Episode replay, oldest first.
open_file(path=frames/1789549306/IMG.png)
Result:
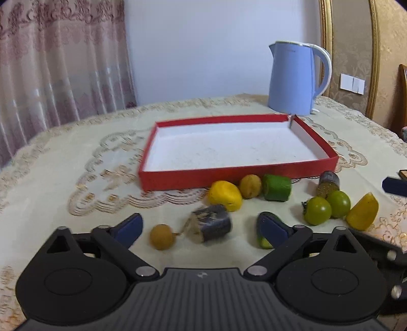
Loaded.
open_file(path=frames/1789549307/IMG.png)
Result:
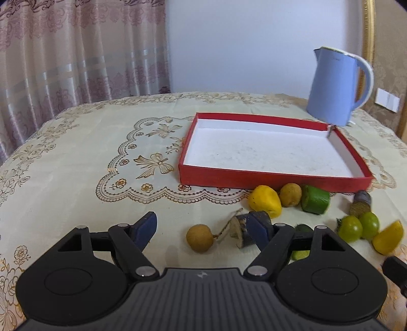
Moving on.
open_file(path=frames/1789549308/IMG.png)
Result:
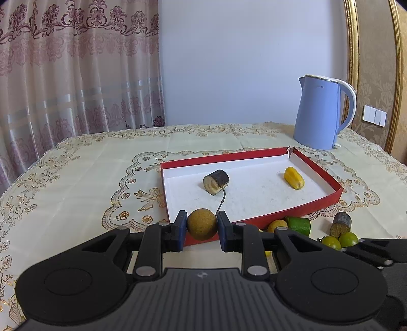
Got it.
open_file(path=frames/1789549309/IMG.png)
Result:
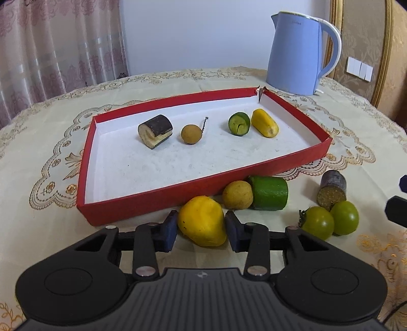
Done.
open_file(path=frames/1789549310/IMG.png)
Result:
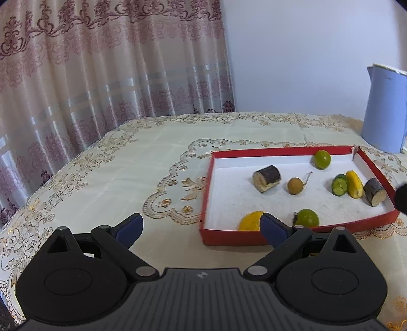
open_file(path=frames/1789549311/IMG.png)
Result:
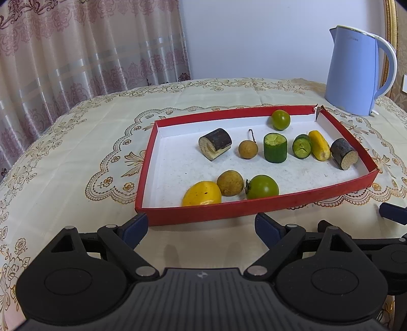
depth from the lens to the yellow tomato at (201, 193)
0.197 m
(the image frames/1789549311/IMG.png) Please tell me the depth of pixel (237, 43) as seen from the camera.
1.008 m
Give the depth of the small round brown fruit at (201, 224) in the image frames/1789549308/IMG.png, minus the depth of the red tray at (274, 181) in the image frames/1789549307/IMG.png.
-0.107 m
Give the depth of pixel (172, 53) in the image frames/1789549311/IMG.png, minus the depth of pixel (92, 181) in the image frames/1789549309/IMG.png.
0.935 m
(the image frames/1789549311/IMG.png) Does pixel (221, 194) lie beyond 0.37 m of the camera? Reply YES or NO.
NO
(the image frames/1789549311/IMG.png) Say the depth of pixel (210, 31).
1.012 m
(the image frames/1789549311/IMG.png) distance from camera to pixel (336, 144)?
0.231 m
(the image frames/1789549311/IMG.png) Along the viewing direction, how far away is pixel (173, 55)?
1.149 m
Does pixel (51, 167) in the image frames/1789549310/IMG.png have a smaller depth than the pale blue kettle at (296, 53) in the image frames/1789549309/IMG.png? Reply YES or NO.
NO
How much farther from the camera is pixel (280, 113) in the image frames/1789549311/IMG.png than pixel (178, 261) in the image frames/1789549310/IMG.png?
0.083 m
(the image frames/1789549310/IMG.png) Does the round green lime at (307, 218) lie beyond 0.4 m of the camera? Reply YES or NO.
NO
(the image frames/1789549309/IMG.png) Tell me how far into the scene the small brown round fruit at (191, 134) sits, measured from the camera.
0.245 m
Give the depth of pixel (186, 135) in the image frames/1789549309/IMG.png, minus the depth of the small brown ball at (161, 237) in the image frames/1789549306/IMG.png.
0.068 m
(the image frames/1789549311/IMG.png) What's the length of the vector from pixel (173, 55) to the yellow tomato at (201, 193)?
1.270 m
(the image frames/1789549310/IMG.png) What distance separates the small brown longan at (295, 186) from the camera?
0.271 m
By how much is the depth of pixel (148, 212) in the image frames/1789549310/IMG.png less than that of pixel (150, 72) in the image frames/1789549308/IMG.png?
0.926 m
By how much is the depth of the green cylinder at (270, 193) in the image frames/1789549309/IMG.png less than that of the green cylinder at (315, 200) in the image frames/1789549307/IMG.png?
0.035 m
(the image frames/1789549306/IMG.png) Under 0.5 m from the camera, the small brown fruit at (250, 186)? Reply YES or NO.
YES
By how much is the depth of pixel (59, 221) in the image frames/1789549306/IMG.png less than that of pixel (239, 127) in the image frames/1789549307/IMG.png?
0.175 m
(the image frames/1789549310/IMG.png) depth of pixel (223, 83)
1.306 m
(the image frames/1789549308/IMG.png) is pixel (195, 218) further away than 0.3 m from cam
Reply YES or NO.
NO
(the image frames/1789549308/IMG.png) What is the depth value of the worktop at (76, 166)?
0.451 m
